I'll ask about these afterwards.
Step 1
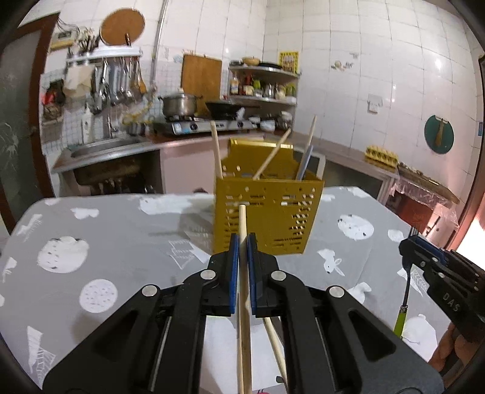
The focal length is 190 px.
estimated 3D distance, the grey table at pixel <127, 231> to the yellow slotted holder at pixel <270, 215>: 0.254m
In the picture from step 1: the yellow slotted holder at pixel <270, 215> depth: 0.258m
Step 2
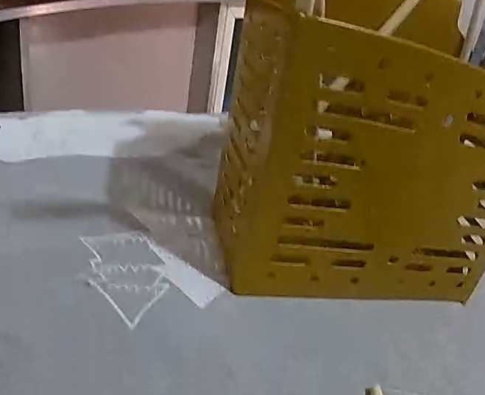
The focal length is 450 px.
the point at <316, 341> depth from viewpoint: 0.198m
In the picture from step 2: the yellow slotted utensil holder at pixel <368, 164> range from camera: 0.190m
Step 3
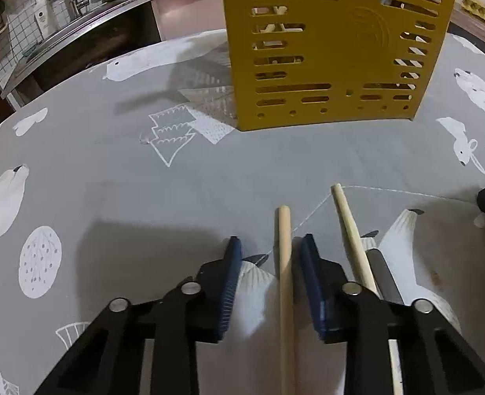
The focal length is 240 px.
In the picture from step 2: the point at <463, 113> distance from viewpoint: 0.184m
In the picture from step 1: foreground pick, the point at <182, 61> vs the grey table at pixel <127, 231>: The grey table at pixel <127, 231>
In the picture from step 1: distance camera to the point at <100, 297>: 0.165m
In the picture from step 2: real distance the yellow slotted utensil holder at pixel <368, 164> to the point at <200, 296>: 0.096m
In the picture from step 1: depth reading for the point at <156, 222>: 0.327m
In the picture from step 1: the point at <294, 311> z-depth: 0.053m
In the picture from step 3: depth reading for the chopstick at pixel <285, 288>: 0.113m
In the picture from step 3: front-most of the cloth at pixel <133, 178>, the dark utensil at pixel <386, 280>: The dark utensil
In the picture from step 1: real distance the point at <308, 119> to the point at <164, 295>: 2.069m
